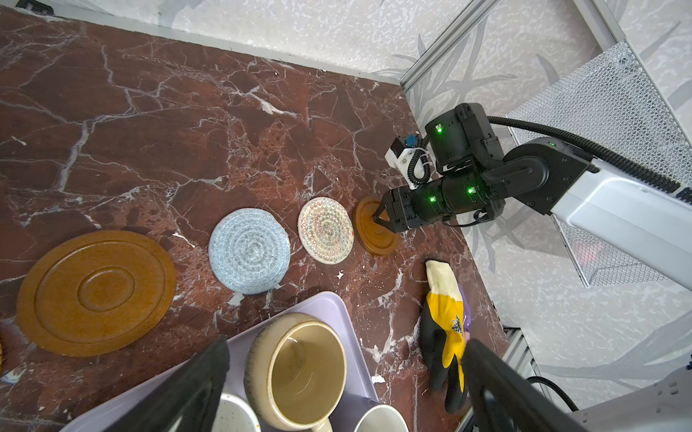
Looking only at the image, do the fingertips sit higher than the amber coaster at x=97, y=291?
No.

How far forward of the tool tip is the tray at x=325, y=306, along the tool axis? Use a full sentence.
In the pointing direction, the distance still to close between the jaws and the tray at x=325, y=306 is 204 millimetres.

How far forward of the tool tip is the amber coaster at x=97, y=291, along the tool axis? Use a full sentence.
In the pointing direction, the distance still to close between the jaws and the amber coaster at x=97, y=291 is 119 millimetres.

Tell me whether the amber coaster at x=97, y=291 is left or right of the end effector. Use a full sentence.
To reach the amber coaster at x=97, y=291, the hand has to go left.

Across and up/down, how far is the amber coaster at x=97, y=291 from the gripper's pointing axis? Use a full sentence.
To line the gripper up with the amber coaster at x=97, y=291 in its own frame, it should move 236 millimetres left and 78 millimetres down.

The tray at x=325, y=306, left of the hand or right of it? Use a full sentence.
To center on the tray at x=325, y=306, the arm must translate left.

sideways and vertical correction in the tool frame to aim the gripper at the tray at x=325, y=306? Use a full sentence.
To line the gripper up with the tray at x=325, y=306 in its own frame, it should move 25 millimetres left and 187 millimetres down.

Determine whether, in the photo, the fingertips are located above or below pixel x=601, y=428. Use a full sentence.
The fingertips appear above pixel x=601, y=428 in the photo.

